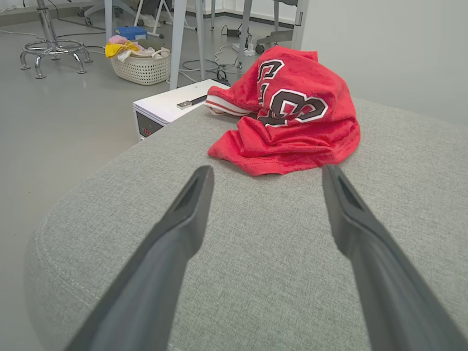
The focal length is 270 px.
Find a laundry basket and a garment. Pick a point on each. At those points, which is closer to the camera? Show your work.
Laundry basket: pixel (143, 71), depth ~ 130.7 cm
Garment: pixel (302, 135), depth ~ 31.1 cm
Comparison: 31.1 < 130.7
Closer to the camera: garment
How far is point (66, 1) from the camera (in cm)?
239.2
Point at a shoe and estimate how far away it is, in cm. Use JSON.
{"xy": [148, 20], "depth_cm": 228.8}
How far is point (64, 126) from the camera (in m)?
1.048
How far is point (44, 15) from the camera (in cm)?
129.9
